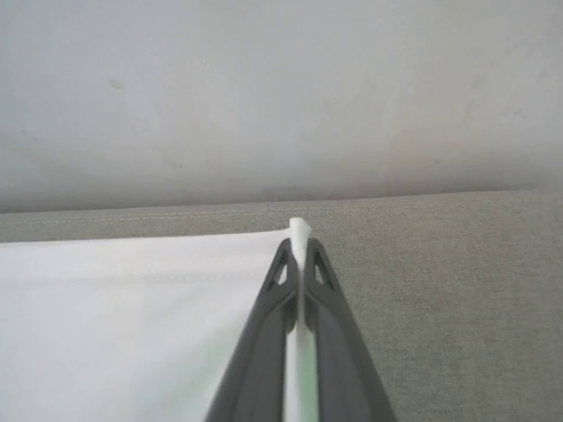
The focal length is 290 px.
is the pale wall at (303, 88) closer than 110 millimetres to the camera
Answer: No.
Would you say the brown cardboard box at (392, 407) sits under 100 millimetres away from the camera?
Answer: No brown cardboard box visible.
